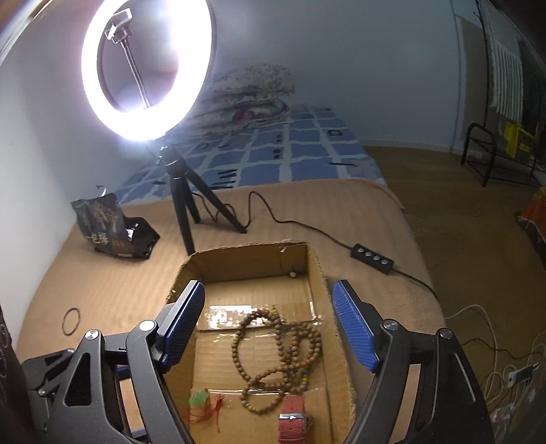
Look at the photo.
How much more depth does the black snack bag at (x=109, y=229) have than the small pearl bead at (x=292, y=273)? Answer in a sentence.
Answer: The additional distance from the camera to the black snack bag at (x=109, y=229), beyond the small pearl bead at (x=292, y=273), is 5.8 centimeters.
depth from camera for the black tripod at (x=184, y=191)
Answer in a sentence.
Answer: From where the picture was taken, the black tripod at (x=184, y=191) is about 30.1 centimeters away.
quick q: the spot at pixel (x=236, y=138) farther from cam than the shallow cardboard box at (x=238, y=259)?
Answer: yes
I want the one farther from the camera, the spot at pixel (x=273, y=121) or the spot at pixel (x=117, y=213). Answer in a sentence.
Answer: Out of the spot at pixel (x=273, y=121) and the spot at pixel (x=117, y=213), the one further from the camera is the spot at pixel (x=273, y=121).
